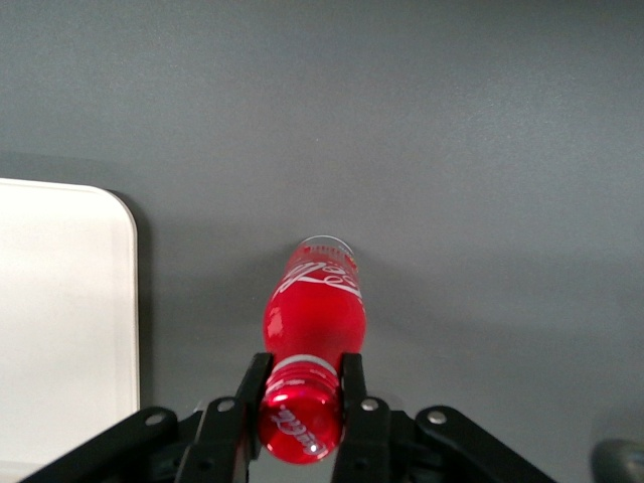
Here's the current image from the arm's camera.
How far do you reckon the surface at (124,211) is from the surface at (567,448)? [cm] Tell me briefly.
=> Straight line: 40.7cm.
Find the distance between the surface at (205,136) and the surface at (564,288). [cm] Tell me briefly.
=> Best guess: 29.5cm.
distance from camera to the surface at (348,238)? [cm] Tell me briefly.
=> Roughly 29.4cm from the viewpoint.
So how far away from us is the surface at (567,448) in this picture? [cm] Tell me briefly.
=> Depth: 32.6cm.
